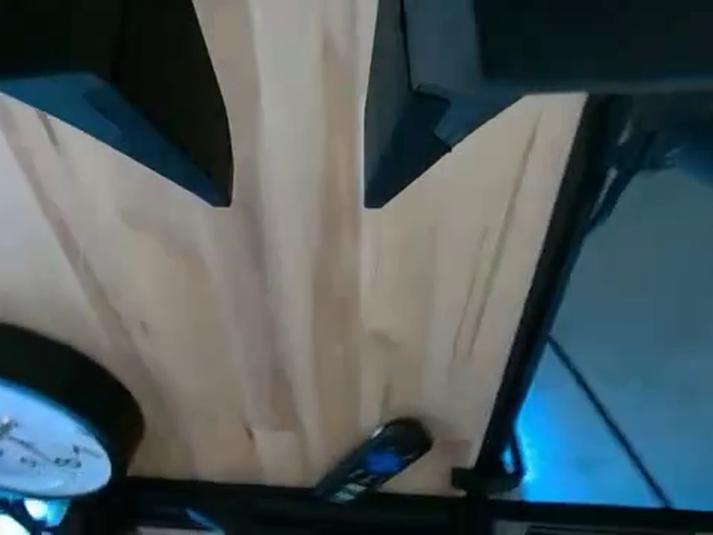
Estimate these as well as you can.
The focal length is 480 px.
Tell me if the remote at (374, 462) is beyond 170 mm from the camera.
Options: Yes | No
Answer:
Yes
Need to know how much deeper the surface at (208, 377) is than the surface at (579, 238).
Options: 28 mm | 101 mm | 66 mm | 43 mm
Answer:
101 mm
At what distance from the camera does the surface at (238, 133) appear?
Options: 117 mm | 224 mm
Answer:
224 mm
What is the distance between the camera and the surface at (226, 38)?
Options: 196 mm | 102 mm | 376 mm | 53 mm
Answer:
196 mm
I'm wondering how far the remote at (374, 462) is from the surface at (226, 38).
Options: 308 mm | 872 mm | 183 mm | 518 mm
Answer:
308 mm
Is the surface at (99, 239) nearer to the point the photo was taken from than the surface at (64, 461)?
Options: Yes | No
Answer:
Yes
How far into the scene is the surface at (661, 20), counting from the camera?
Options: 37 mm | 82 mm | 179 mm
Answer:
37 mm
